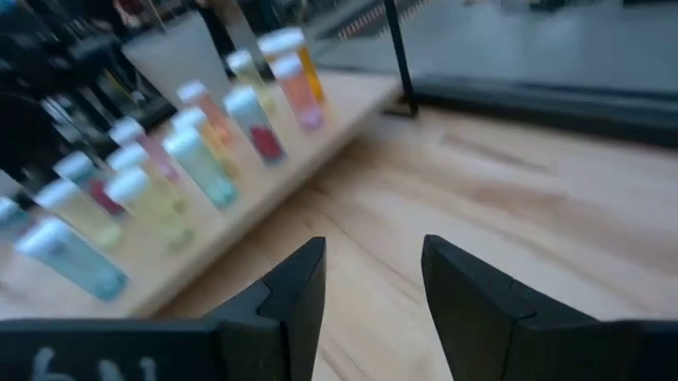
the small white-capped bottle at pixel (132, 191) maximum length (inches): 2.7
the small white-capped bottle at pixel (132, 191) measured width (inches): 1.0
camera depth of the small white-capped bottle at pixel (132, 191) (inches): 9.2
